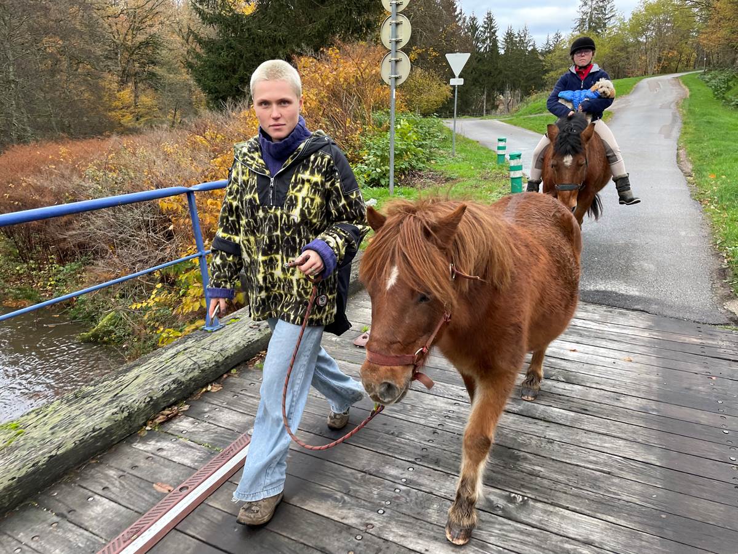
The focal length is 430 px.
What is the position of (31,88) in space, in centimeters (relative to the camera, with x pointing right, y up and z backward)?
(-1491, 829, -1909)

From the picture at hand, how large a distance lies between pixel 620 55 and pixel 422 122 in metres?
52.1

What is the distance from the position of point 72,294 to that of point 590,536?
339cm

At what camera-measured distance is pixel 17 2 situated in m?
17.8

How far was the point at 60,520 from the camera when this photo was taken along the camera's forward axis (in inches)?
91.6

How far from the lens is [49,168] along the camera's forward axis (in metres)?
11.4

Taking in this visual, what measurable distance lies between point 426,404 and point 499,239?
5.45 ft

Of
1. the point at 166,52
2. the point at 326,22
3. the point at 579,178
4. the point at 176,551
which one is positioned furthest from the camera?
the point at 166,52

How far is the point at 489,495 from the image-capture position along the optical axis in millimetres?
2402

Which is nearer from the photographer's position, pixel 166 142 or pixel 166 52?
pixel 166 142

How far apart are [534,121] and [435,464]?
27.8m

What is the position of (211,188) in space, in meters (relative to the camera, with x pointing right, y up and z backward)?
(-1.49, 0.84, -4.09)

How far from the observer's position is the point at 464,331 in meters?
2.14

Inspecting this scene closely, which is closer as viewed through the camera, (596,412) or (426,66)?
(596,412)

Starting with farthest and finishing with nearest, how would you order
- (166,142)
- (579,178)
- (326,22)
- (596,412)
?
1. (326,22)
2. (166,142)
3. (579,178)
4. (596,412)

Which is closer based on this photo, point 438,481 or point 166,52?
point 438,481

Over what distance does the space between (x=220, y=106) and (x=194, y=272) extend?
17.0 m

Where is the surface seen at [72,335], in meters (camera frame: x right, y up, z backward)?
(-6.00, -1.18, -8.75)

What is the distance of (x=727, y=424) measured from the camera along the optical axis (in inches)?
112

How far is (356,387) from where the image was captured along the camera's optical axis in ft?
9.74

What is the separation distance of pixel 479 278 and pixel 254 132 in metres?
9.36

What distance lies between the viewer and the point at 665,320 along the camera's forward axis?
4352mm

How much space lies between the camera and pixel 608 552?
2047 millimetres
